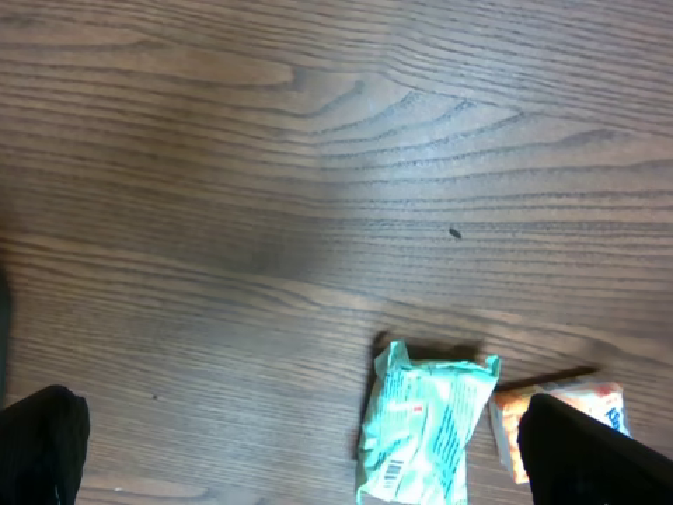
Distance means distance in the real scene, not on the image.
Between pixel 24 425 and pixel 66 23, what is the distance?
24.4cm

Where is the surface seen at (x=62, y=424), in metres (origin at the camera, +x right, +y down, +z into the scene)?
(-0.055, 0.034, 0.086)

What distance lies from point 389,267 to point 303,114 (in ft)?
0.341

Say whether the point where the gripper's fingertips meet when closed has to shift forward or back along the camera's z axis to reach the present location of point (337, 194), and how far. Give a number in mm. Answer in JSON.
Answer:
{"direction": "forward", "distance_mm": 175}

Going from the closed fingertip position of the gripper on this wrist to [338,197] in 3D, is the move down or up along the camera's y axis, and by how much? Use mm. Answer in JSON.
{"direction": "up", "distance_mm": 67}

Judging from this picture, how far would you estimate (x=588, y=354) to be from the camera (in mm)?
306

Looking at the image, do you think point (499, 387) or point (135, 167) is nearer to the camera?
point (135, 167)

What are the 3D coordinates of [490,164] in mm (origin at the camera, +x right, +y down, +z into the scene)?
(88, -51, 272)

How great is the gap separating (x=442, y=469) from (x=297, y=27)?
276mm

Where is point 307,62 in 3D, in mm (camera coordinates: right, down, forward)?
(-16, -105, 251)

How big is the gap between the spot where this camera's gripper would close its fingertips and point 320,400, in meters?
0.216

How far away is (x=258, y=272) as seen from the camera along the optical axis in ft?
0.911

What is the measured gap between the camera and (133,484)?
30.8 cm

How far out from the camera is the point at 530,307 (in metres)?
0.296

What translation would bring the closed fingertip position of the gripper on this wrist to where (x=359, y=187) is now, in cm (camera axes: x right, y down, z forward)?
(2.2, -7.2, 17.5)

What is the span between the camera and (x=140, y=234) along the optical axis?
267 millimetres

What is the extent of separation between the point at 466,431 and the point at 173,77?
0.270 metres

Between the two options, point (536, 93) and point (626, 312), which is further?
point (626, 312)

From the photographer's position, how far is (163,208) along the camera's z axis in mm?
264

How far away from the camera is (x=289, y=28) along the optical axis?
0.246 metres

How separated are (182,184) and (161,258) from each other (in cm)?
4.8

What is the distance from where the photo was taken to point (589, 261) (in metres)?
0.291

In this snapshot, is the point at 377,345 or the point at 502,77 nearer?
the point at 502,77

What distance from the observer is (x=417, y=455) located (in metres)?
0.287

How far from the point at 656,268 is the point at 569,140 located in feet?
0.327
